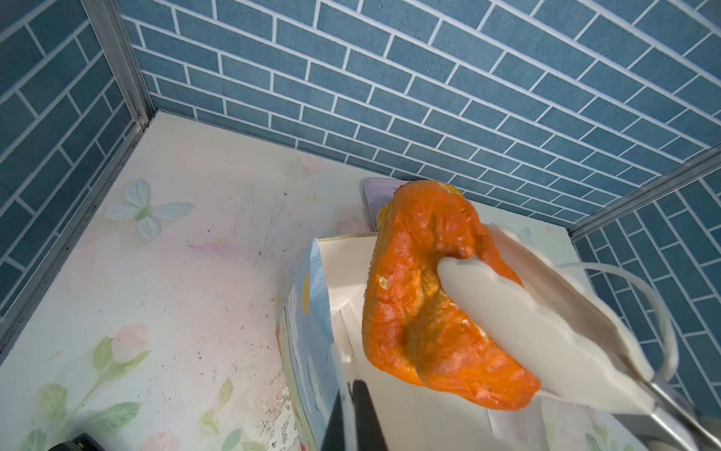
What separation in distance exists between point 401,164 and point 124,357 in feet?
1.942

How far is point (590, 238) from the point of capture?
78.9 cm

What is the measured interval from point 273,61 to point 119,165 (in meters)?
0.317

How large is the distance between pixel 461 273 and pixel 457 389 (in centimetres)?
4.8

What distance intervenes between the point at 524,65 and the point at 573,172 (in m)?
0.337

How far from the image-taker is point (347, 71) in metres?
0.453

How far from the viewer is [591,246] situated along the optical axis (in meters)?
0.784

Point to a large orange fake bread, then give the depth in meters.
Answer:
(421,304), 0.119 meters

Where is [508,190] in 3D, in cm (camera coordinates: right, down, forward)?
(42.2, -13.9, 68.2)

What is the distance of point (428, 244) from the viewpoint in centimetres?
12.0

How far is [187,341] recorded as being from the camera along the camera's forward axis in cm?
34.3

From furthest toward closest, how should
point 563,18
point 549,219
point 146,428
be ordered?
point 549,219 > point 563,18 > point 146,428

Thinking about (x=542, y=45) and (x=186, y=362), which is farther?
(x=542, y=45)

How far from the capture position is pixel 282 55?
1.436 feet

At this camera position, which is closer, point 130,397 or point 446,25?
point 130,397

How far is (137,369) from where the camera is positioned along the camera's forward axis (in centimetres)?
31.3

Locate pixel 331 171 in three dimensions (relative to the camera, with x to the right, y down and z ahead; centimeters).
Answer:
(-4.7, -15.5, 57.3)

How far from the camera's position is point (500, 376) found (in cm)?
10.6
